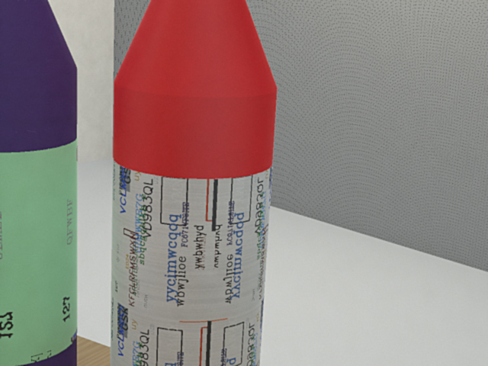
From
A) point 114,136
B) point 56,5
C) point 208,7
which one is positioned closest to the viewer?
point 208,7

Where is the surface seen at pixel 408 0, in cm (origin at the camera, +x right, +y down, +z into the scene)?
(57.9, -64.4, 284.7)

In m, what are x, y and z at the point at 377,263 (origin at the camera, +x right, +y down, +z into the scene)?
(0.468, 0.281, 2.825)

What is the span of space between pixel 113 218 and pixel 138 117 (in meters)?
0.056

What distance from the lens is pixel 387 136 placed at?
2992 mm

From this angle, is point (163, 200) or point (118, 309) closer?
point (163, 200)

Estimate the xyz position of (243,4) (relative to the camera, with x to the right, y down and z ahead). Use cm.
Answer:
(0.0, -8.0, 36.0)

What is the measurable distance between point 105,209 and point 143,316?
115.96 inches

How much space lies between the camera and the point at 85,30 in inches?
151.57

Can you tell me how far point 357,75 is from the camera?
119.73 inches

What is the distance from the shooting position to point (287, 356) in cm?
210.6

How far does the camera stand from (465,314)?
95.79 inches

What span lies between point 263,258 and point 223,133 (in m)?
0.071

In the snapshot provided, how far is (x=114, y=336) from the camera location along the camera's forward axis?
391mm

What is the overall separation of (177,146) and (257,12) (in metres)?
3.061

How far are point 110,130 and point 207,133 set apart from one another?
12.494 ft

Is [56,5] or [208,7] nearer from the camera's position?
[208,7]

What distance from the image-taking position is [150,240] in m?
0.360

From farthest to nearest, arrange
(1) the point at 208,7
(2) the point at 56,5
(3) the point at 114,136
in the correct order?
(2) the point at 56,5
(3) the point at 114,136
(1) the point at 208,7

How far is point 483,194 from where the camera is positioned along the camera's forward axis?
2.766m

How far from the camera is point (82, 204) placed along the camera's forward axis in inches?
130.52

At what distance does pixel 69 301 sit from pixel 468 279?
2462 millimetres

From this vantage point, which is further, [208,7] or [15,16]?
[15,16]
